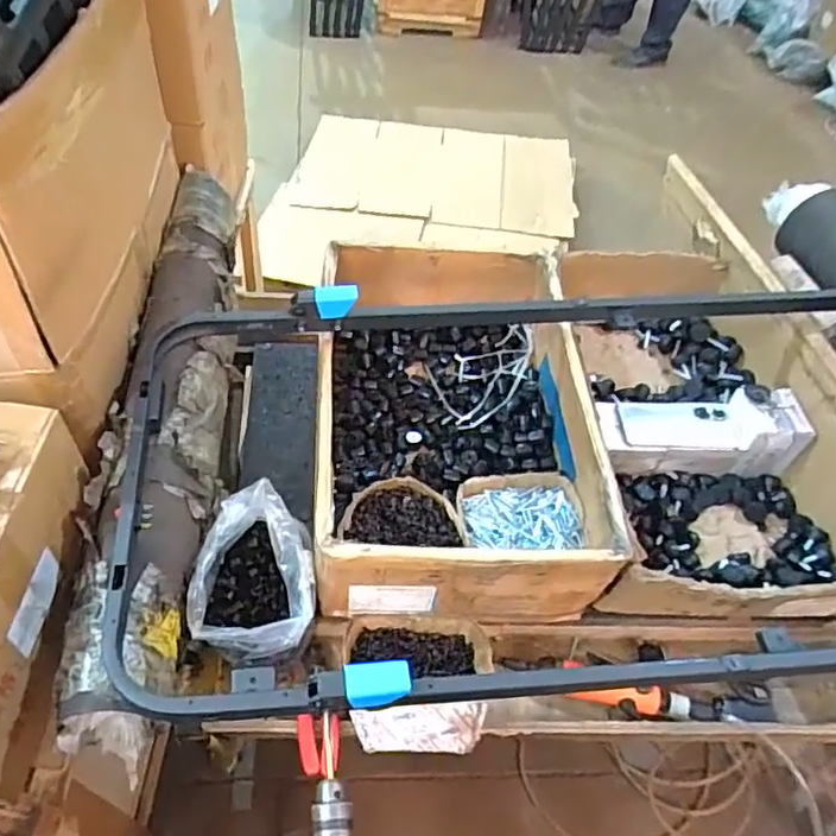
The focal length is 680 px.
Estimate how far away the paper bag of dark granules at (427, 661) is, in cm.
77.5
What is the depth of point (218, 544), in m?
0.73
